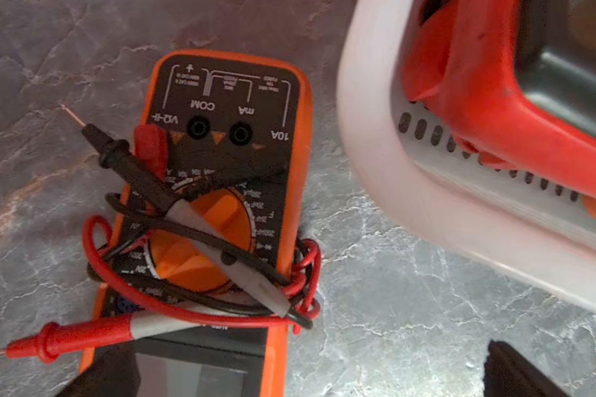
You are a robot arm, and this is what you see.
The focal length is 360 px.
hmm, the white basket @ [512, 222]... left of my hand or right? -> right
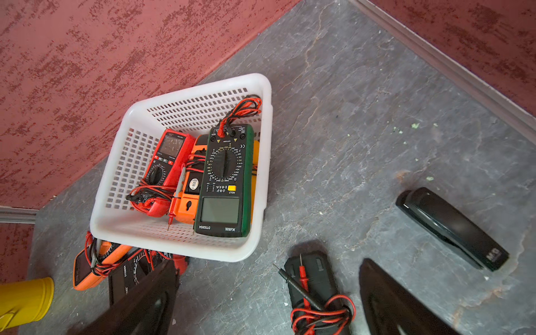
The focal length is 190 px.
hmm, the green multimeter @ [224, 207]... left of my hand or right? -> left
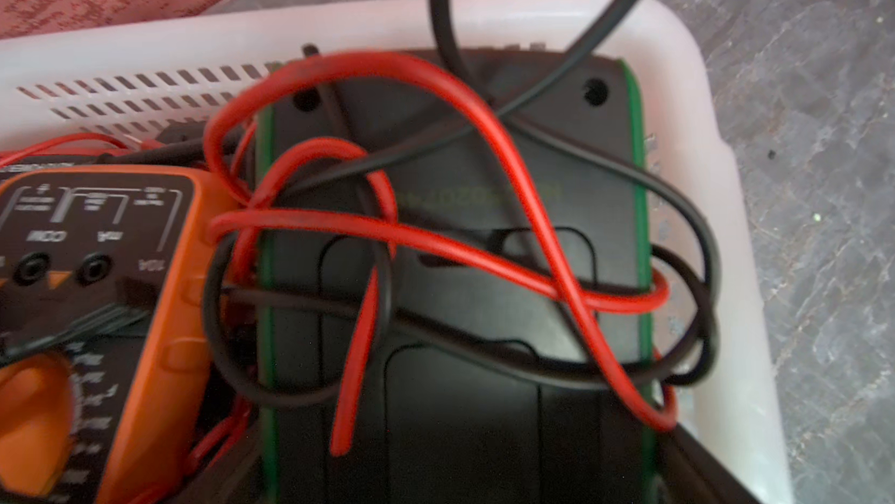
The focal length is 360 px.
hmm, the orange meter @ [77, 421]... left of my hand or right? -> left
